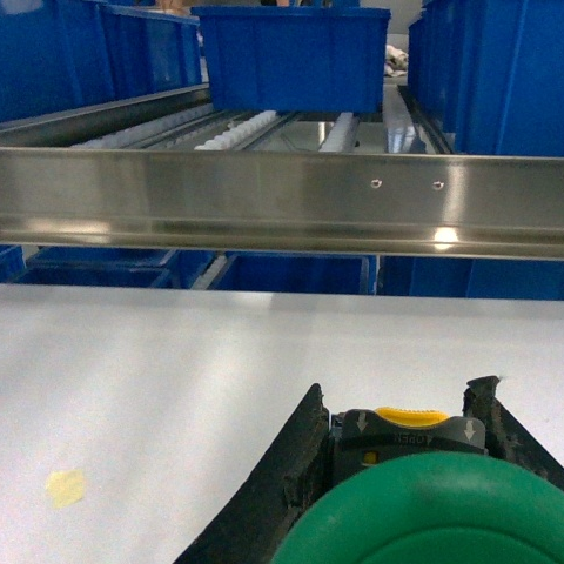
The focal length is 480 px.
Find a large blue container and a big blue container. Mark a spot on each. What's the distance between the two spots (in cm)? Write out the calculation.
Large blue container: at (38, 55), depth: about 64.2 cm
Big blue container: at (260, 38), depth: about 82.0 cm
Offset in the image plane: about 29.0 cm
Depth offset = 82.0 - 64.2 = 17.8 cm
Distance = sqrt(offset in the image plane^2 + depth offset^2) = sqrt(29.0^2 + 17.8^2) = 34.0 cm
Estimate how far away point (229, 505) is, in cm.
6.7
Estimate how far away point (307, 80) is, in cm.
85.0
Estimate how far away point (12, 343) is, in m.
0.480
